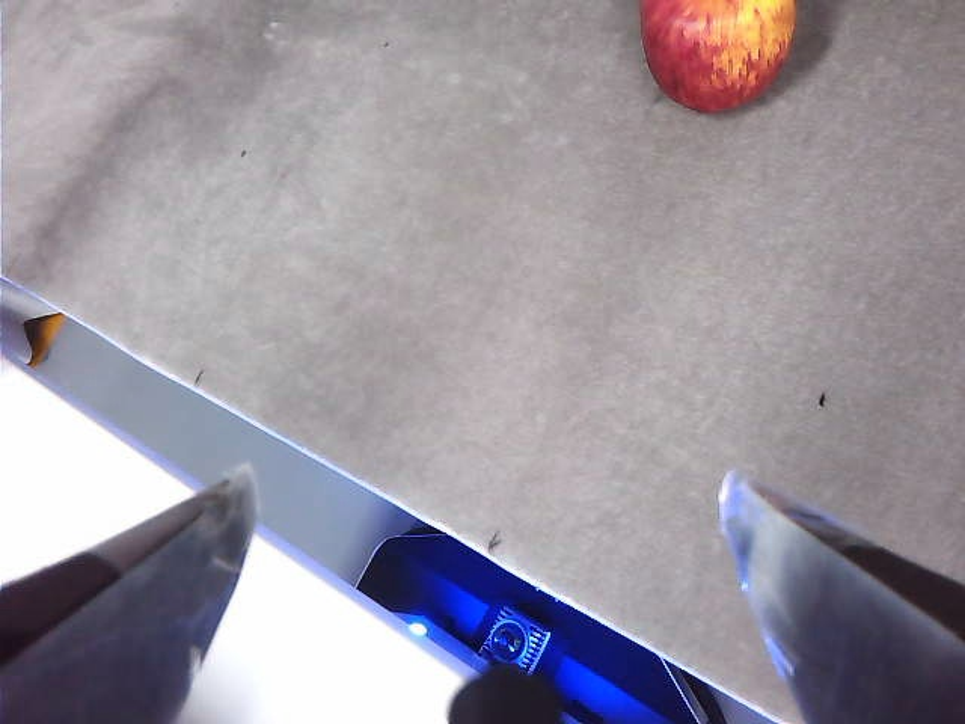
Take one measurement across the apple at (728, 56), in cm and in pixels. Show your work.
True span ≈ 6.5 cm
Endpoints: (646, 56), (787, 56)
Span in the image = 787 − 646 = 141 px
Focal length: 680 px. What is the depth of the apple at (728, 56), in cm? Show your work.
Depth = focal length × true span / span in the image = 680 × 6.5 / 141 = 31.3 cm
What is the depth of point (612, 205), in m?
0.36
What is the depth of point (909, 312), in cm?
29.8
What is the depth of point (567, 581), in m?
0.32
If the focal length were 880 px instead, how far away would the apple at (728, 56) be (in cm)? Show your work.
Depth = focal length × true span / span in the image = 880 × 6.5 / 141 = 40.6 cm
